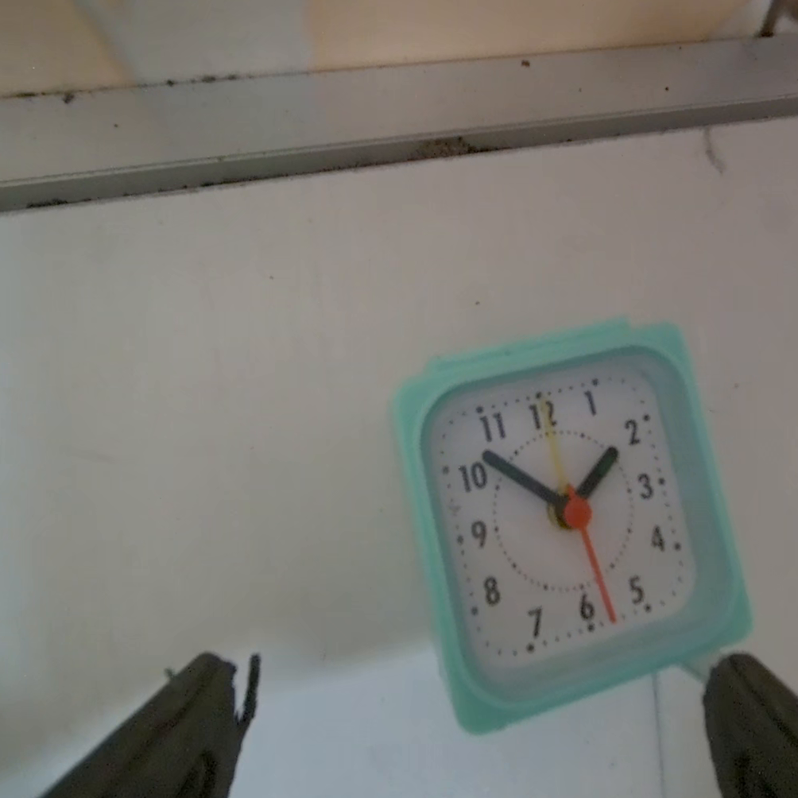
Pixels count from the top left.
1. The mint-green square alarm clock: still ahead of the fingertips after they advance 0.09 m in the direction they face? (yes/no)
no
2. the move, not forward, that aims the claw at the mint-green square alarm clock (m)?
right by 0.019 m, then up by 0.017 m
